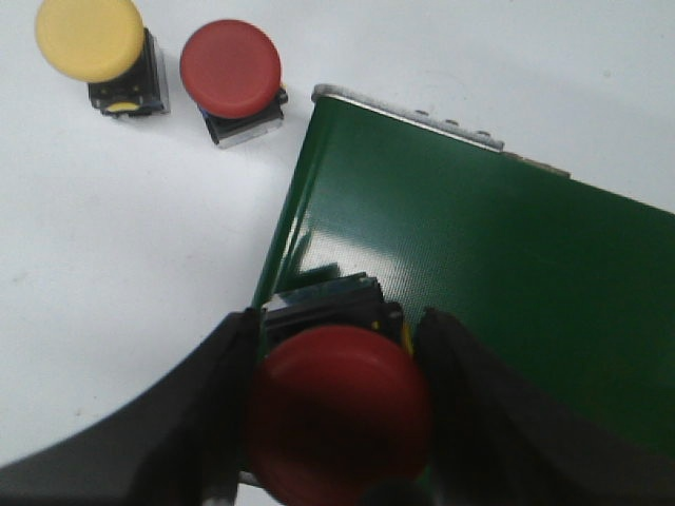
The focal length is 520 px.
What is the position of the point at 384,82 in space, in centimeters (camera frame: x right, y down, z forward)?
(2.5, -8.0, 28.2)

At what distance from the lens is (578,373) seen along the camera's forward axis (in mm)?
218

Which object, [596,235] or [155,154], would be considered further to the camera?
[155,154]

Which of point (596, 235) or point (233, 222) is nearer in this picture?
point (596, 235)

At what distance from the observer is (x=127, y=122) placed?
266 millimetres

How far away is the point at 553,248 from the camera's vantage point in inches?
8.59

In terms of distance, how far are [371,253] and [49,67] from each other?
0.19 metres

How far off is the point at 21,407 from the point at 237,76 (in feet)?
0.64

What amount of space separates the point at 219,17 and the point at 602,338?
0.790ft

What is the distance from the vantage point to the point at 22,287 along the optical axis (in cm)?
25.6

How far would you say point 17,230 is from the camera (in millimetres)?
257

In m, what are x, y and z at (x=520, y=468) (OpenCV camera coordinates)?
(0.025, 0.033, 0.072)

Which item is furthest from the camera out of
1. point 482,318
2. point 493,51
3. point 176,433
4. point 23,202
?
point 493,51

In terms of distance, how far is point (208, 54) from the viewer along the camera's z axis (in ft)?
0.65

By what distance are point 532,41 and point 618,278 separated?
0.15 meters

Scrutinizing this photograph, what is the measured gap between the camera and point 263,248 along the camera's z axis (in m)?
0.27

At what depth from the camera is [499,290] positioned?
0.21 m

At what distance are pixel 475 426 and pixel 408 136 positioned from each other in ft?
0.47

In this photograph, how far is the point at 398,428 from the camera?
4.02 inches

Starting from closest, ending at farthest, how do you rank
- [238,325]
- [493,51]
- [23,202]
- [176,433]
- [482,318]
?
1. [176,433]
2. [238,325]
3. [482,318]
4. [23,202]
5. [493,51]

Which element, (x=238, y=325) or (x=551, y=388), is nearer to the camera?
(x=238, y=325)

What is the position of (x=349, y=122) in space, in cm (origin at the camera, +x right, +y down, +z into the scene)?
(0.5, -4.3, 20.8)

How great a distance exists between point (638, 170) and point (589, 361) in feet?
0.45
